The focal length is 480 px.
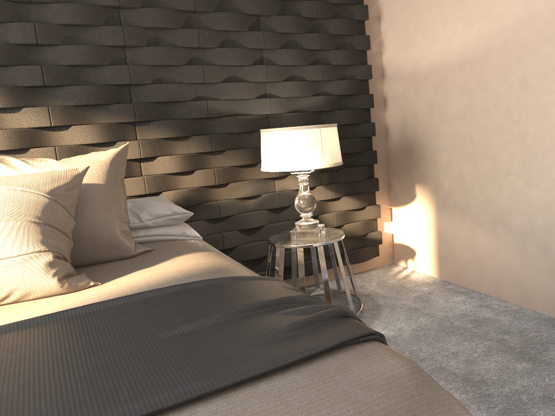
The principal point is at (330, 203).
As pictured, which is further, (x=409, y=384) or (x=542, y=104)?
(x=542, y=104)

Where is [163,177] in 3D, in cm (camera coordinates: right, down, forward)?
(-94, -15, 270)

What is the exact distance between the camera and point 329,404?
3.06 ft

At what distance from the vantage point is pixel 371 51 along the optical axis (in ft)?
11.3

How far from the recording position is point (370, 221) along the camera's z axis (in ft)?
11.5

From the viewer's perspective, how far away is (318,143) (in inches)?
98.3

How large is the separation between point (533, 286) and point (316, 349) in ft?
6.35

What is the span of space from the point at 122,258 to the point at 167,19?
55.6 inches

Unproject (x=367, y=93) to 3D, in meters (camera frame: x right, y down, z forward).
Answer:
(0.27, -0.78, 3.39)

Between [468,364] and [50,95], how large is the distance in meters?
2.40

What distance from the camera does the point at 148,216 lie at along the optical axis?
225cm

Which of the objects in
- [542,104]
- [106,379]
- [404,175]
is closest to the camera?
[106,379]

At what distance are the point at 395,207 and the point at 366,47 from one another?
118 centimetres

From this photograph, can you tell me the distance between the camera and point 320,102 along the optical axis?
3.16 meters

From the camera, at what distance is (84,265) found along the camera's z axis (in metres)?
1.87

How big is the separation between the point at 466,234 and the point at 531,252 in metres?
0.48

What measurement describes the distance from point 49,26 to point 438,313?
252cm

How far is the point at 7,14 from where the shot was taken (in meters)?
2.26

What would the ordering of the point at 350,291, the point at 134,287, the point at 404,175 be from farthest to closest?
the point at 404,175, the point at 350,291, the point at 134,287

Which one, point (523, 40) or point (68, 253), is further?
point (523, 40)

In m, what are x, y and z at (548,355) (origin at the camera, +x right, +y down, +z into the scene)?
(0.99, 0.69, 2.15)

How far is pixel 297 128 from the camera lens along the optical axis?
2.46m

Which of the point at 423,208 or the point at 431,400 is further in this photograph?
the point at 423,208
